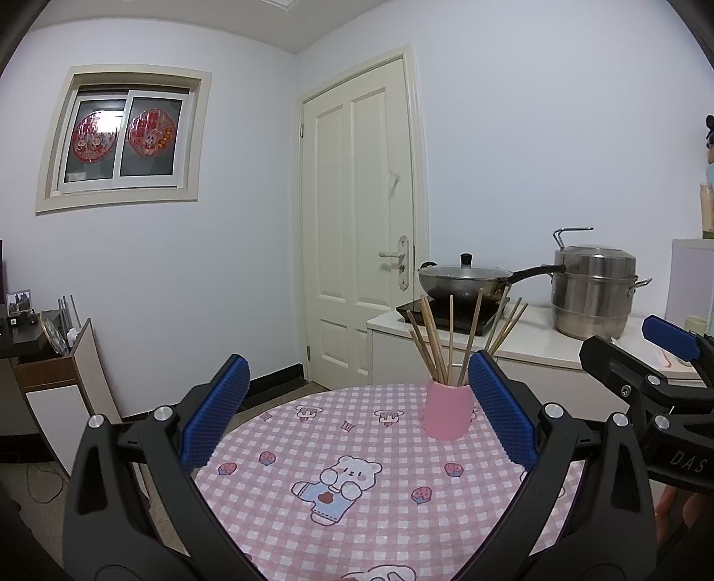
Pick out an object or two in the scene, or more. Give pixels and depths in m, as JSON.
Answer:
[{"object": "cream door", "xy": [362, 215], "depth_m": 1.413}]

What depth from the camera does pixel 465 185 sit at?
1.03m

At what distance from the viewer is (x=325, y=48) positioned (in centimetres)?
144.8

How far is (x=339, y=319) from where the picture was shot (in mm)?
1614

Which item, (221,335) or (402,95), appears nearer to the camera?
(402,95)

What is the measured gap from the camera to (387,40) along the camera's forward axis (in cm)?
114.1

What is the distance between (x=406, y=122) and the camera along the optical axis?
1.16 meters

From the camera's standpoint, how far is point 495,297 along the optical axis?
0.72 metres

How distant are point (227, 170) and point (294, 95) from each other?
2.646 ft

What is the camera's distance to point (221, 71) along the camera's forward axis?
1253mm

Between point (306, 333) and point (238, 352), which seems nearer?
point (238, 352)

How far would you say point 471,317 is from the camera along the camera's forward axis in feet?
2.26

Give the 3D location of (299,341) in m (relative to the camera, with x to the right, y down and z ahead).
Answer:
(-0.423, 0.457, 1.882)

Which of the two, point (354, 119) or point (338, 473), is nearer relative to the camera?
point (338, 473)

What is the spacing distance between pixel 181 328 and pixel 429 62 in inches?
74.85

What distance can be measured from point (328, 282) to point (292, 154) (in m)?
0.91

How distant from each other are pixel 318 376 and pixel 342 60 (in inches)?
83.82

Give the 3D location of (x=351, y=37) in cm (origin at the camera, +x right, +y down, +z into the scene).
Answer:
(-5.2, -154.3, 129.6)
